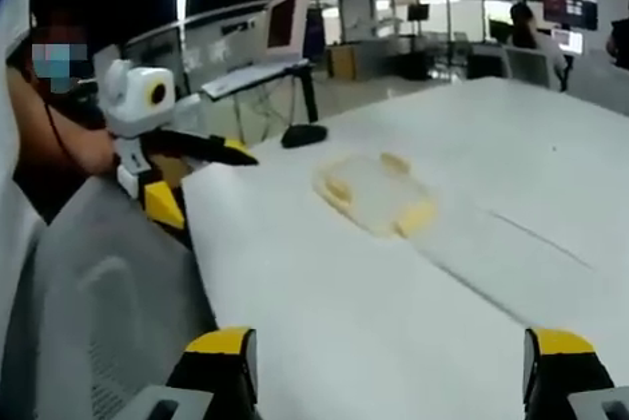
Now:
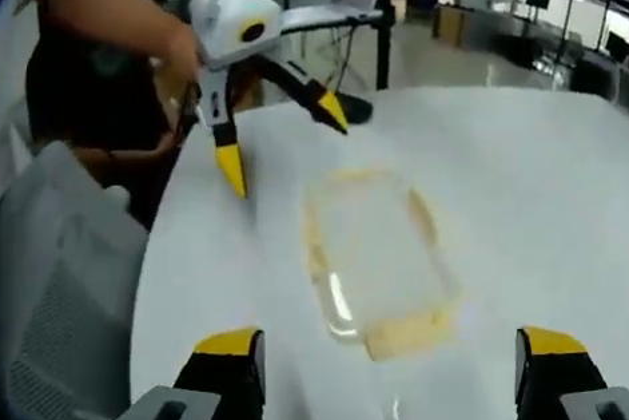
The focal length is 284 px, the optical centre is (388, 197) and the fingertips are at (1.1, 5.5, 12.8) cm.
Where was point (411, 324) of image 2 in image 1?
[414, 213]
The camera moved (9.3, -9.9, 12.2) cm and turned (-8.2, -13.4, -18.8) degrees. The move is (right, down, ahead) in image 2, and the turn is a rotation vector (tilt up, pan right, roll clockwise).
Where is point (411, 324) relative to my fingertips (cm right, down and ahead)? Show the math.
Match in image 1: (414, 213)
Lens distortion: small
With the camera's turn undone = (414, 213) rotated by (8.2, 13.4, 18.8) degrees = (482, 192)
Disparity in y = 192 − 324 = -132 px
Pixels from centre = 192 − 197 = -5 px
Depth = (focal length × move down − pixels from centre × move ahead) / disparity = (284 × (-9.9) − (-5) × 12.2) / (-132) = (-2811.6 − (-61)) / (-132) = -2750.6 / (-132) = 20.8 cm
Right of the camera ≈ 1.8 cm
Down from the camera ≈ 10.0 cm
Offset = (right, down, depth) − fingertips = (1.8, 10.0, 20.8) − (1.1, 5.5, 12.8) = (0.7, 4.5, 8.0) cm
Between the fingers? no
